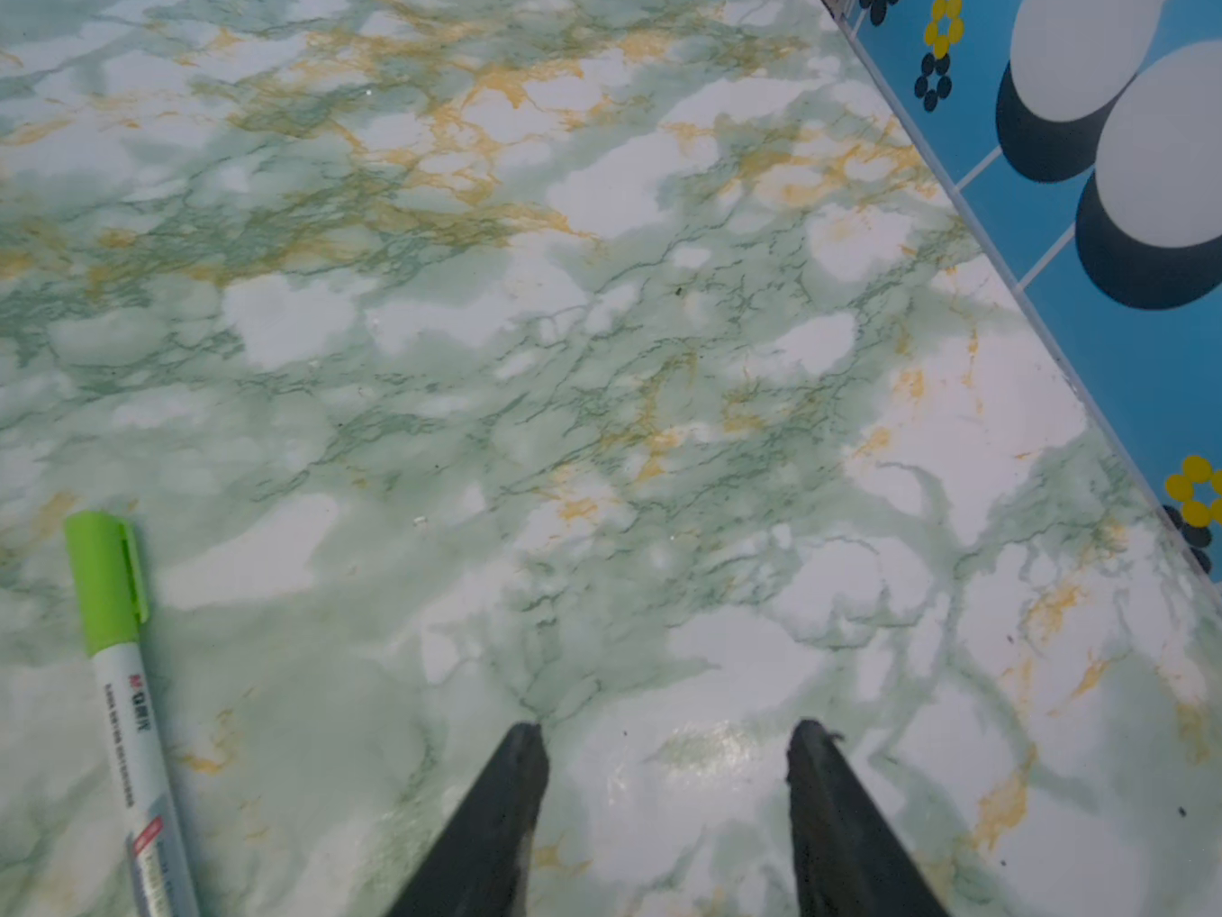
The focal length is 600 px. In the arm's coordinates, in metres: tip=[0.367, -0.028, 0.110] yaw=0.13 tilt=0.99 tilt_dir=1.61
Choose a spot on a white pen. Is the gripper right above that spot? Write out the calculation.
White pen: at (137, 755)
Where the gripper would land: (612, 763)
Gap right in the picture ≈ -0.124 m
Gap up in the picture ≈ 0.002 m
Picture right, in the arm's axes = (cos(yaw), sin(yaw)) = (cos(0.13), sin(0.13)) = (0.992, 0.130)
Picture up, in the arm's axes = (-sin(yaw), cos(yaw)) = (-0.130, 0.992)
Move = gap right × picture right + gap up × picture up = -0.124 × (0.992, 0.130) + 0.002 × (-0.130, 0.992) = (-0.123, -0.014) m
Goal = tip + move = (0.367, -0.028) + (-0.123, -0.014) = (0.244, -0.042) m
Length of the move = √((-0.123)² + (-0.014)²) = 0.124 m
Lined up (within 0.02 m)? 0.124 ≥ 0.02, so no
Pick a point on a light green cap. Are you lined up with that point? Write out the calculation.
Light green cap: at (104, 576)
Where the gripper would land: (612, 763)
Gap right in the picture ≈ -0.148 m
Gap up in the picture ≈ 0.045 m
Picture right, in the arm's axes = (cos(yaw), sin(yaw)) = (cos(0.13), sin(0.13)) = (0.992, 0.130)
Picture up, in the arm's axes = (-sin(yaw), cos(yaw)) = (-0.130, 0.992)
Move = gap right × picture right + gap up × picture up = -0.148 × (0.992, 0.130) + 0.045 × (-0.130, 0.992) = (-0.153, 0.025) m
Goal = tip + move = (0.367, -0.028) + (-0.153, 0.025) = (0.214, -0.003) m
Length of the move = √((-0.153)² + 0.025²) = 0.155 m
Lined up (within 0.02 m)? 0.155 ≥ 0.02, so no
